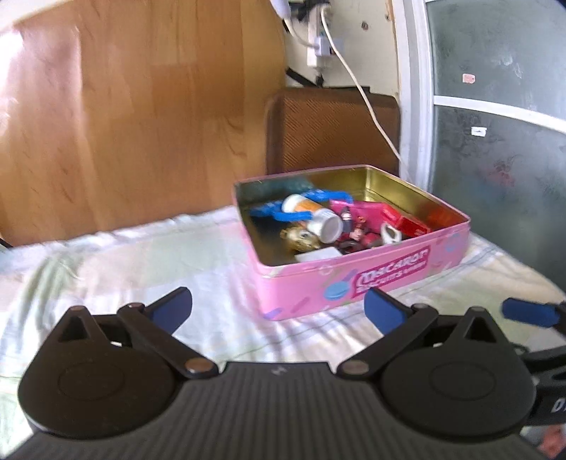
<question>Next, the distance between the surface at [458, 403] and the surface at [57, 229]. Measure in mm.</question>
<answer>670</answer>
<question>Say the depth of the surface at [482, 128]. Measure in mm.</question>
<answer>395</answer>
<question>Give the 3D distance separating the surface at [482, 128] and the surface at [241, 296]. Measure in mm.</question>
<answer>560</answer>
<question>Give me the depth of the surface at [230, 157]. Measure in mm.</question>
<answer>527</answer>
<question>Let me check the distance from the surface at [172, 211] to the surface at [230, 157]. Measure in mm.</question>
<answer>167</answer>
